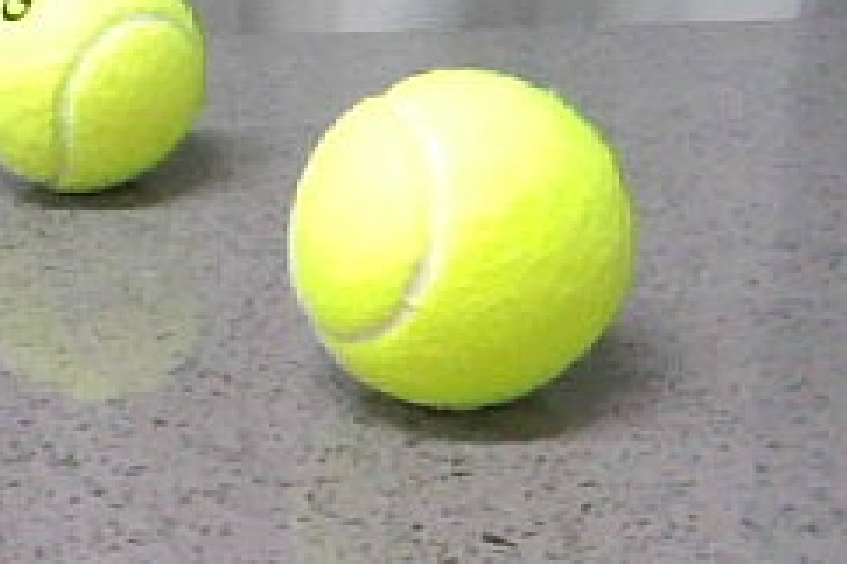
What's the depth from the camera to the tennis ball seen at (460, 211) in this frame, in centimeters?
31.0 cm or so.
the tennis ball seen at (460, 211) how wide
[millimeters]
Just about 64 mm.
